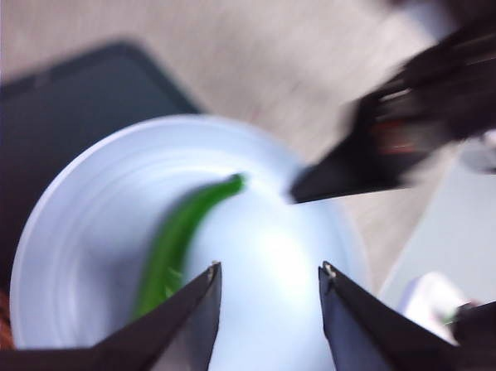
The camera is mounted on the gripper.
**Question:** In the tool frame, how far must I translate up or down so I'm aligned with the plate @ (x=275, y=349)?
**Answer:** down 12.4 cm

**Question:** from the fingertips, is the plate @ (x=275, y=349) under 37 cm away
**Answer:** yes

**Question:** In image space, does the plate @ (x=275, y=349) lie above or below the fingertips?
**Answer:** below

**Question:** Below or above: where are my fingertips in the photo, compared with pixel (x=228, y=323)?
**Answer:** above

